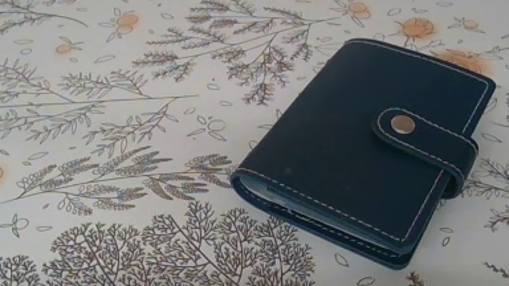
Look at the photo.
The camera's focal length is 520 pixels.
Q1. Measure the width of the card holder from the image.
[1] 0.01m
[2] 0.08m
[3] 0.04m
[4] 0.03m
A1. [2]

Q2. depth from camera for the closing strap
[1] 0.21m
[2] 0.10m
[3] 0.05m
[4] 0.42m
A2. [1]

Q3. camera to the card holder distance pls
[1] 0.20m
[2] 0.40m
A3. [1]

